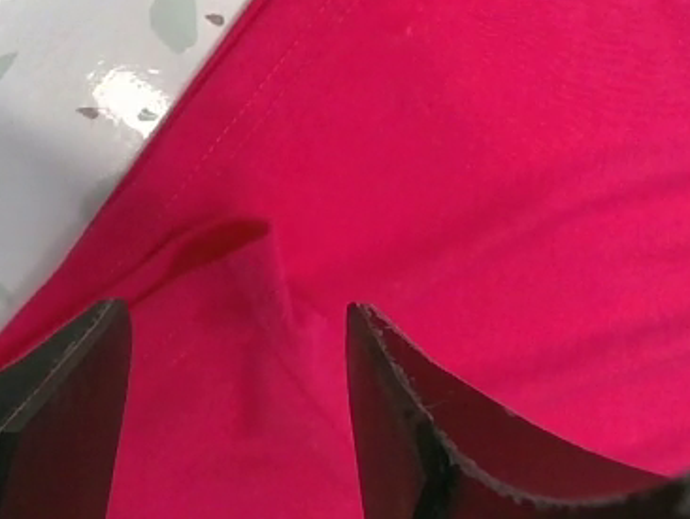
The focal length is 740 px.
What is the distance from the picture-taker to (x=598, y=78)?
25.0 centimetres

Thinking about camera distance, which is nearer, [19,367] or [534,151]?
[19,367]

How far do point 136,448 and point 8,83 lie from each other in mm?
104

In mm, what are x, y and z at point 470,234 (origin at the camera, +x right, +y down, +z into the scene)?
(40, -8, 242)

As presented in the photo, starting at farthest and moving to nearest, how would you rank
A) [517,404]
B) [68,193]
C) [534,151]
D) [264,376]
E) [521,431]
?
[517,404]
[534,151]
[264,376]
[68,193]
[521,431]

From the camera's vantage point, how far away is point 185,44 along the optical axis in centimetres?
18.9

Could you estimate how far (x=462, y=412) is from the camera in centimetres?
9.3

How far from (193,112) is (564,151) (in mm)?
129

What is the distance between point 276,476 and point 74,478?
127 millimetres

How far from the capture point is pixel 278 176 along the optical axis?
20.8 cm

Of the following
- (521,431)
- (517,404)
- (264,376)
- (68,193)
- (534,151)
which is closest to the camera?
(521,431)

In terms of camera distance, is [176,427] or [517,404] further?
[517,404]

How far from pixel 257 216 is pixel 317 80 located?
0.04 metres

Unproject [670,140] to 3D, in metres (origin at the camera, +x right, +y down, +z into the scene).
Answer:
(0.116, -0.043, 0.270)

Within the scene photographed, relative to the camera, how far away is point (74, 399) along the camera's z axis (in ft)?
0.33

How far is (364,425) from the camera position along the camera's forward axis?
0.406 feet

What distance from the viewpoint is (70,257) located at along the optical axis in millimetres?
186

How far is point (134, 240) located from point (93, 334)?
0.251 ft

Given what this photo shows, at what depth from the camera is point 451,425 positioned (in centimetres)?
8.9

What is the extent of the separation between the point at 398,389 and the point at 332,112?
0.414ft

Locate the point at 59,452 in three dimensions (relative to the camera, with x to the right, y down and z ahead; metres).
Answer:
(-0.037, 0.025, 0.095)

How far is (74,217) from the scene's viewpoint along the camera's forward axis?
7.34 inches

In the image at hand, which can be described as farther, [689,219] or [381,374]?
[689,219]
